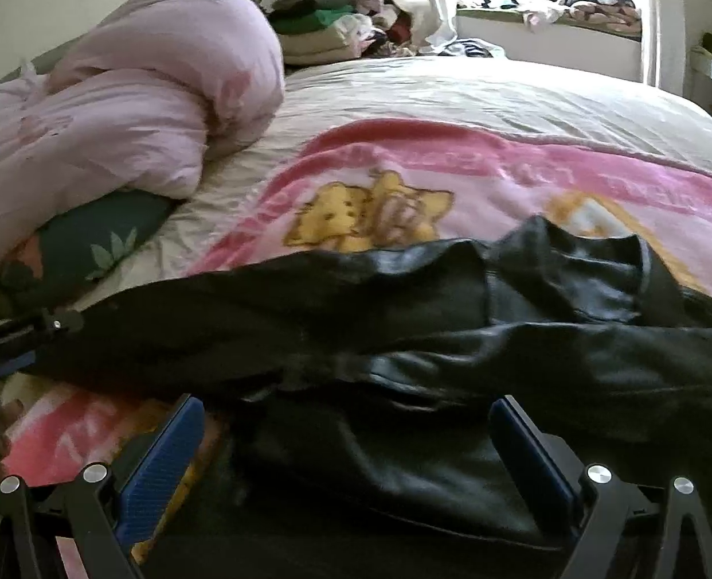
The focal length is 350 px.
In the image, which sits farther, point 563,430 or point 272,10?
point 272,10

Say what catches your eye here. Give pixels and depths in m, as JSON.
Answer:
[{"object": "dark leaf-patterned pillow", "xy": [102, 245], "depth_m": 0.459}, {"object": "pink blanket", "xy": [464, 166], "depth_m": 0.467}, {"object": "bed", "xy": [521, 92], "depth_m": 0.780}, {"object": "pink duvet", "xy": [120, 96], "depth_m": 0.407}]

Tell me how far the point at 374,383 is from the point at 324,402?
0.105ft

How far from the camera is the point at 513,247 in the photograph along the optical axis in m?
0.29

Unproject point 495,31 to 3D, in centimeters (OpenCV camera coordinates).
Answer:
(99.4, -182.6, 185.3)

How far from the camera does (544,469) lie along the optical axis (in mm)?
72

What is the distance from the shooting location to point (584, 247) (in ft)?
1.01

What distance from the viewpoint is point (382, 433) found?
0.19 meters

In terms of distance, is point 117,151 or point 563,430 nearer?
point 563,430

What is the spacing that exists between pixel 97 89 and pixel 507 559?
0.73 meters

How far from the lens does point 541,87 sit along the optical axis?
809 mm

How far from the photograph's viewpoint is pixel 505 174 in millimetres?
445

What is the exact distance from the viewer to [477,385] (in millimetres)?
196

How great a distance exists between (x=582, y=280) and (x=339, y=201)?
0.30 m

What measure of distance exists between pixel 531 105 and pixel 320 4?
54.00 inches

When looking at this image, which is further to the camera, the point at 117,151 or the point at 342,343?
the point at 117,151

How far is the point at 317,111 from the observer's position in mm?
874

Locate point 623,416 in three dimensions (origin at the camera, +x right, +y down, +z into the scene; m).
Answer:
(0.162, 0.074, 0.157)
